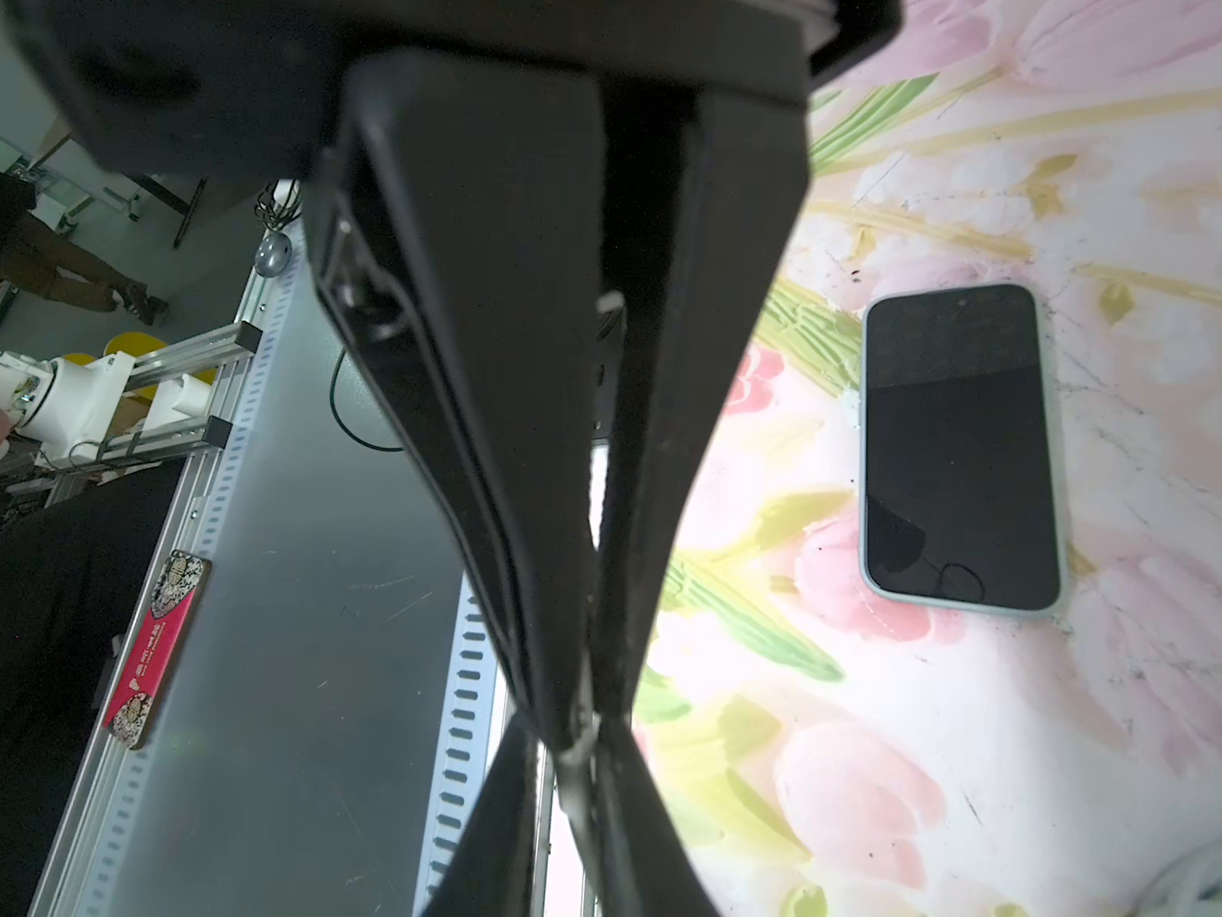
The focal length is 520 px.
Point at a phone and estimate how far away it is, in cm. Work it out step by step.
Position in the image: (963, 536)
Endpoints: (944, 291), (966, 608)
Size in pixels = √((966 - 944)² + (608 - 291)²) = 318 px
Real size ≈ 14.8 cm
Depth = focal length · real size / size in pixels = 520 · 14.8 / 318 = 24.2 cm
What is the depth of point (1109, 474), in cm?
22.5
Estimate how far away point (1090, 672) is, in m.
0.208
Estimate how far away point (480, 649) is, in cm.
35.1
